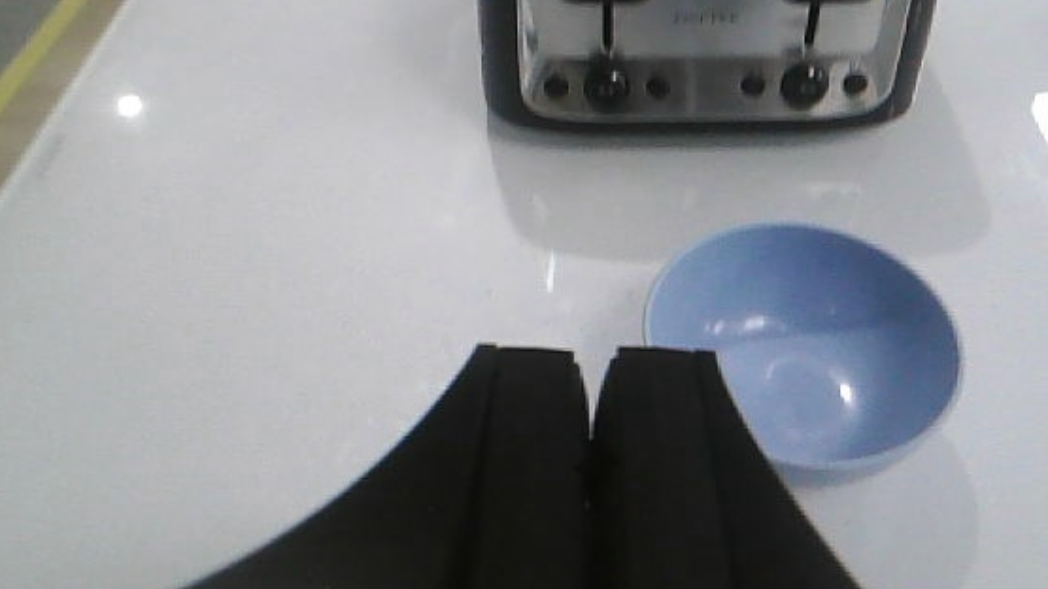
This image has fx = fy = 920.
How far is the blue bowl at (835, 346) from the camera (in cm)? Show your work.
Actual span ≈ 12.6 cm
Edges: (709, 239), (917, 437)
Span in pixels = √((917 − 709)² + (437 − 239)²) = 287 px
Depth = focal length × actual span ÷ span in pixels = 920 × 12.6 ÷ 287 = 40.4 cm
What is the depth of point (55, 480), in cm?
41.3
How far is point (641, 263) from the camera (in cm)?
50.1
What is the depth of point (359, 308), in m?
0.481
